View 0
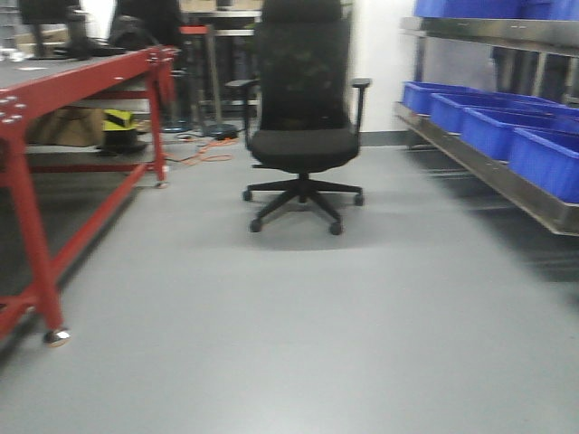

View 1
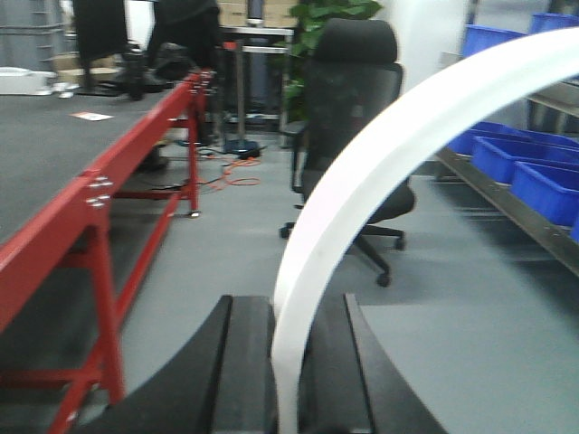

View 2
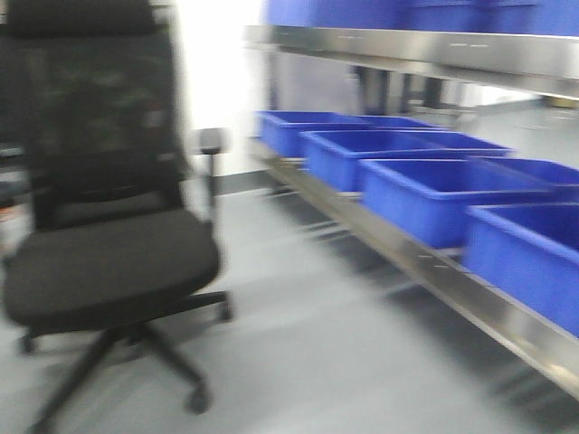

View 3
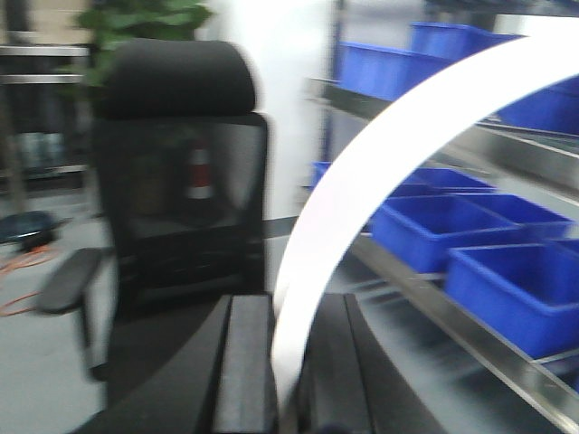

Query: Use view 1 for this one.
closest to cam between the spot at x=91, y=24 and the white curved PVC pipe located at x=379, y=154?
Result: The white curved PVC pipe located at x=379, y=154.
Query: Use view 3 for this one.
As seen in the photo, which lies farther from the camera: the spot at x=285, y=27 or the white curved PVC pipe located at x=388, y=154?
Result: The spot at x=285, y=27.
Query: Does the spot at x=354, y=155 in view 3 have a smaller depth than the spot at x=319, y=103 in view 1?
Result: Yes.
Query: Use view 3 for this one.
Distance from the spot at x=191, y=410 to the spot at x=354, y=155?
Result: 0.06 m.
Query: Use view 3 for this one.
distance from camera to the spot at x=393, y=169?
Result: 0.09 m.
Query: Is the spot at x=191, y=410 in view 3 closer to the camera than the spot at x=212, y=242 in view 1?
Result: Yes.
